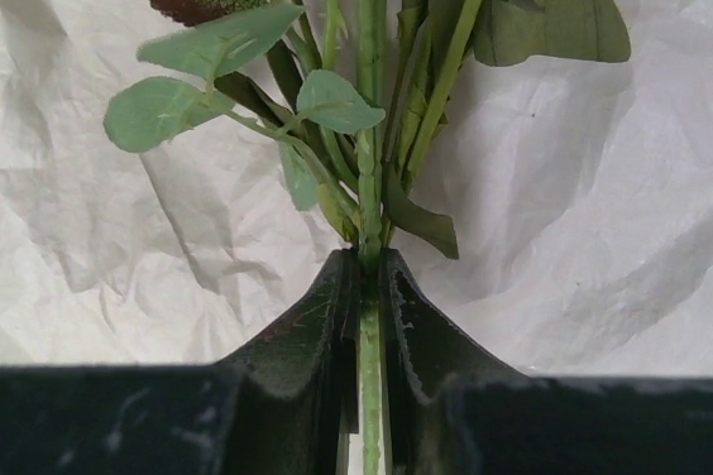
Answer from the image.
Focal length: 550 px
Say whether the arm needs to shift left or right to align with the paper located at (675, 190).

right

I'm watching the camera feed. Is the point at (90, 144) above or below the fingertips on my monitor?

Above.

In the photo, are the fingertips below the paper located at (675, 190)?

Yes.

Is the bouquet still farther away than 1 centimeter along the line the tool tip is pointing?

Yes.

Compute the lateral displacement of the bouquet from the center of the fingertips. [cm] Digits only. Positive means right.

3.1

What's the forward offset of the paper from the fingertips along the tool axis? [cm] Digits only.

0.7

